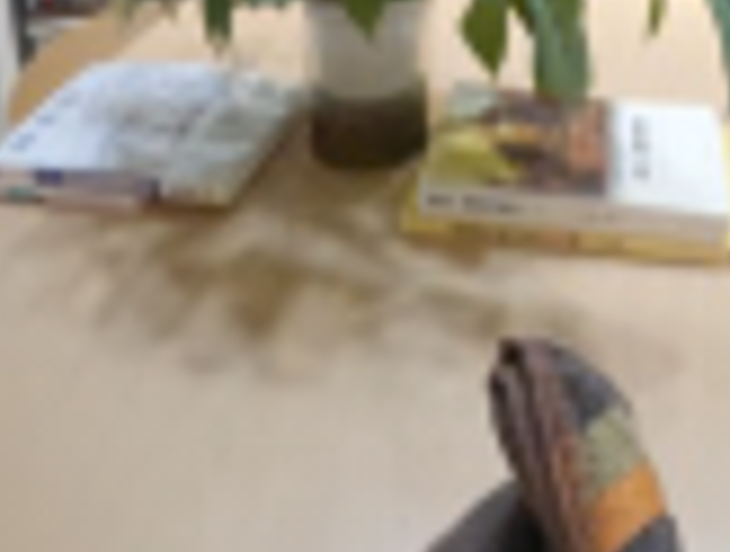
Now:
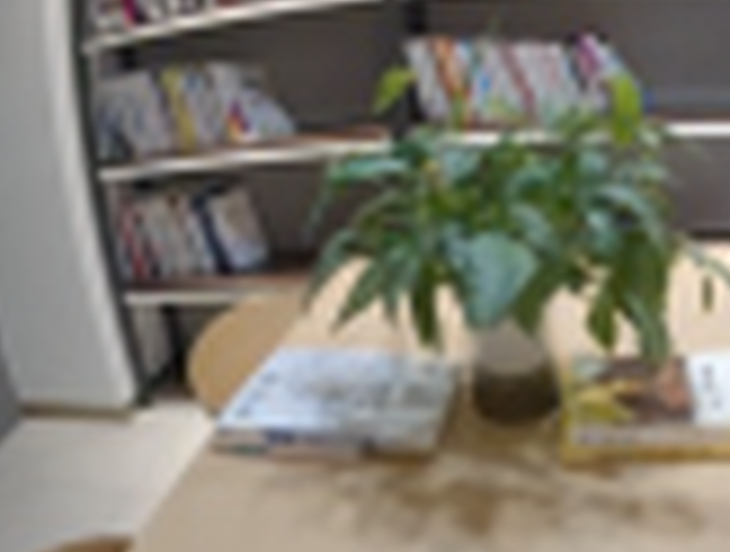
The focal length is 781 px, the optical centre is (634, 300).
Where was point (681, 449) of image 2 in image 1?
[579, 235]
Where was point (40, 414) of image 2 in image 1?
out of view
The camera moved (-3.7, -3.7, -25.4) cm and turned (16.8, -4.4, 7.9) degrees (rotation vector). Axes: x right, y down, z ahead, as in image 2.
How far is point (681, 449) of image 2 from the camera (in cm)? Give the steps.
Match in image 1: (579, 235)
Lens distortion: small
Corrected for the turn = (579, 235) rotated by (-16.8, 4.4, -7.9) degrees = (646, 470)
Parallax in x = 646 − 681 = -35 px
Pixels from centre = 646 − 634 = 12 px
Depth = (focal length × move right − pixels from centre × move ahead) ÷ parallax = (781 × (-3.7) − 12 × (-25.4)) ÷ (-35) = (-2889.7 − (-304.8)) ÷ (-35) = -2584.9 ÷ (-35) = 73.9 cm
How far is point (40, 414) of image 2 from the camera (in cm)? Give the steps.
Match in image 1: out of view, so can't triangulate
Depth ≈ 216.5 cm
